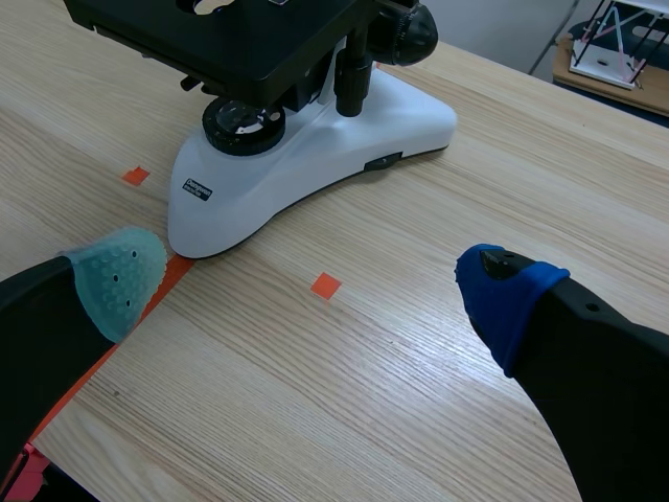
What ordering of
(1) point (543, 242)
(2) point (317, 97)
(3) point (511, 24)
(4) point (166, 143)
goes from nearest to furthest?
(2) point (317, 97) → (1) point (543, 242) → (4) point (166, 143) → (3) point (511, 24)

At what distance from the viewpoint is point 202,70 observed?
0.662 feet

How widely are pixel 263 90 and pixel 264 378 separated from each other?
7.95 inches

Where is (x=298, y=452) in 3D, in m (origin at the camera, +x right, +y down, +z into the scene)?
(-0.029, 0.139, 0.277)

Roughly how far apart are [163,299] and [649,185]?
19.58 inches

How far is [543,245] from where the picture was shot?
1.254 ft

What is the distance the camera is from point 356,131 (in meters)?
0.36

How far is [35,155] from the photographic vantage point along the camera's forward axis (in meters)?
0.39

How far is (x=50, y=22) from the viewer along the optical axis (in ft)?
1.66

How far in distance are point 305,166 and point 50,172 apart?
9.95 inches

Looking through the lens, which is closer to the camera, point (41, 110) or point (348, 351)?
point (348, 351)

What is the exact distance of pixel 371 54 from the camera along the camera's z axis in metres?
0.30

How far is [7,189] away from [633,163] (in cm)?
63.8

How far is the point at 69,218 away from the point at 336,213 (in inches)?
9.39

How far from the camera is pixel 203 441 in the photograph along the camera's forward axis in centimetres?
27.6

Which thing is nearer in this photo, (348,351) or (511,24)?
(348,351)

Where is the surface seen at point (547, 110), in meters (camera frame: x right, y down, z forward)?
(0.247, -0.166, 0.487)

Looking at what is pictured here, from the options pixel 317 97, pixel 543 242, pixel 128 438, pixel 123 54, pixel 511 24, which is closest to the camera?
pixel 128 438

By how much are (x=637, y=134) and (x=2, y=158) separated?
684mm

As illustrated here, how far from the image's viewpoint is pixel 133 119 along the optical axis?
428mm

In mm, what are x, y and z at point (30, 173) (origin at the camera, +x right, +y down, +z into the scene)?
(-295, -72, 383)

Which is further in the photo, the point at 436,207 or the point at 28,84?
the point at 28,84

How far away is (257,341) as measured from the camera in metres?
0.32
